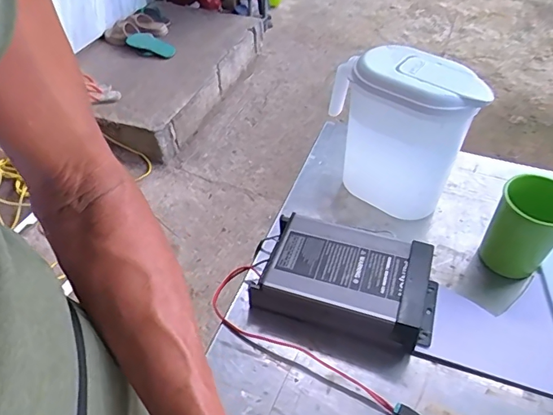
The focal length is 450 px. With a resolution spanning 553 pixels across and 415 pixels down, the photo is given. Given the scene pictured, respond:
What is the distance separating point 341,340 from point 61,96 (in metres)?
0.364

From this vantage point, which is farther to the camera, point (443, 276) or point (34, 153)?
point (443, 276)

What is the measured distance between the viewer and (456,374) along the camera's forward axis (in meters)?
0.445

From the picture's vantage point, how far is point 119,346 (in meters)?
0.309

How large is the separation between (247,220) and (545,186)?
3.840 feet

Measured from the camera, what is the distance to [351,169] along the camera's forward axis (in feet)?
1.932

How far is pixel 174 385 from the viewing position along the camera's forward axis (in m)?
0.283

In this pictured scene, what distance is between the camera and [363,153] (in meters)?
0.560

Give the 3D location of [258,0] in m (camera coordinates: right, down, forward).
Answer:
(-0.100, -1.135, 2.475)

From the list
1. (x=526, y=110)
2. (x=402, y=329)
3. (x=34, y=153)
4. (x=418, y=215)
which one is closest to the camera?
(x=34, y=153)

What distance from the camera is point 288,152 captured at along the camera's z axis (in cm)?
188.2

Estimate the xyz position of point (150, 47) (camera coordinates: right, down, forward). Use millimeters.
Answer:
(-571, -730, 2058)

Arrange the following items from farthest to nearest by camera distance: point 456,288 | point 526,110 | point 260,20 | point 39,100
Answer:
1. point 260,20
2. point 526,110
3. point 456,288
4. point 39,100

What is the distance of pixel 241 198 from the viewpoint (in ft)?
5.521

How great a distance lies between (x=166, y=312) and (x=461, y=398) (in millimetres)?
302

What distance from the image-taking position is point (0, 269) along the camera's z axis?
0.236 m

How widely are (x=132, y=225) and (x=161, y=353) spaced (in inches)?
3.46

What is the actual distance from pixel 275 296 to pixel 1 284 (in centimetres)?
28.0

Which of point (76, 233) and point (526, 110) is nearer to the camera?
point (76, 233)

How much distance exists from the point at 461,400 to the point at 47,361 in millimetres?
368

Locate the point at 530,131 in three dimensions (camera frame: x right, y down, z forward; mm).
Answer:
(1201, -359, 2142)

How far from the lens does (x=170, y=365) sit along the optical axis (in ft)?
0.941

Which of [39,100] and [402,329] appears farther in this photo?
[402,329]
